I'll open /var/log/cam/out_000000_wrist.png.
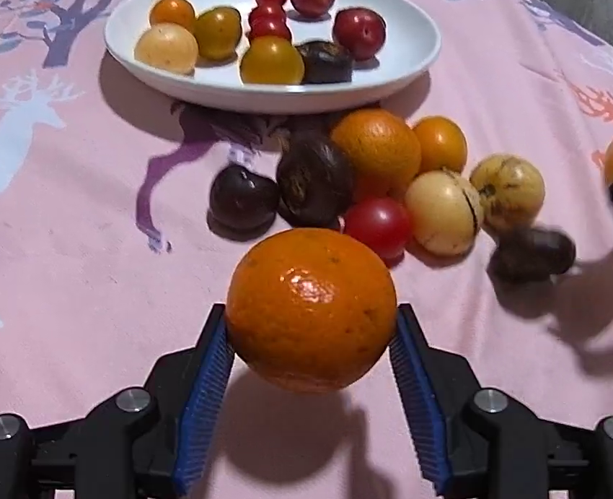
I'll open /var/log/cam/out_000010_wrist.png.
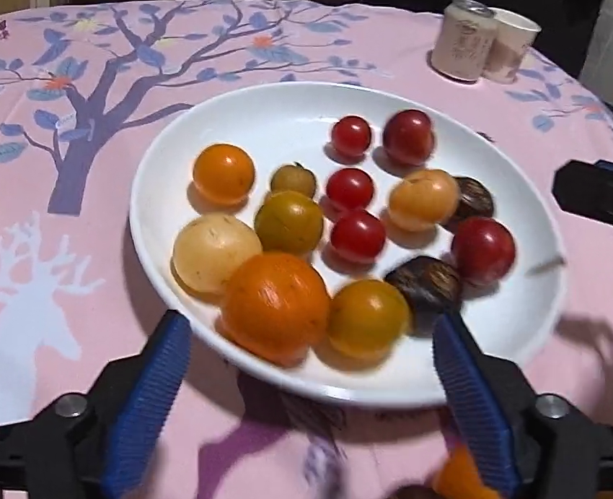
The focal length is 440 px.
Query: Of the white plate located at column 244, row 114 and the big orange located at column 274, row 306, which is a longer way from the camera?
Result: The white plate
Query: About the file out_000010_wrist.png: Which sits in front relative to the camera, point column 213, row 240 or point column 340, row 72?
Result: Point column 213, row 240
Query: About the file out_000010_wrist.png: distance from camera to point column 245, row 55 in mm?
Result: Approximately 427 mm
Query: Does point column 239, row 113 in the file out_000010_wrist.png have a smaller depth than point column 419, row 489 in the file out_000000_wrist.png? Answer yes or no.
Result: No
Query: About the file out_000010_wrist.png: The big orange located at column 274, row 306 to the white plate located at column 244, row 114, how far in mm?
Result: Approximately 182 mm
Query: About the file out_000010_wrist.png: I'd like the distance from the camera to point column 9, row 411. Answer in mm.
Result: Approximately 156 mm
